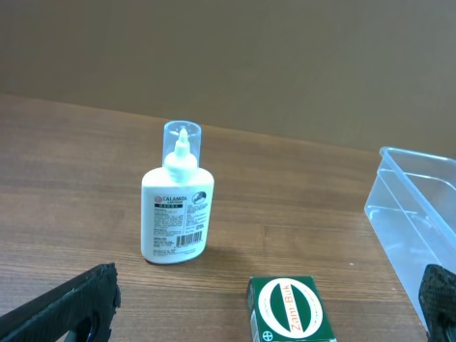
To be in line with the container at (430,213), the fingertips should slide 16.0cm to the right.
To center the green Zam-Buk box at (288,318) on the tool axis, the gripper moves 1.5cm to the right and 15.0cm down.
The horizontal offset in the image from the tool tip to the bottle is 7.8cm to the left.
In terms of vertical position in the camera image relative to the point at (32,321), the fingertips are further up.
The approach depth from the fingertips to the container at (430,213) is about 19.1cm.
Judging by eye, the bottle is 26.2cm from the camera.
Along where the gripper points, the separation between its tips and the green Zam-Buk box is 10.5cm.
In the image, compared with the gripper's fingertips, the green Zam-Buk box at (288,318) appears lower.
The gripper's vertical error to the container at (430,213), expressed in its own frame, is 10.5cm down.
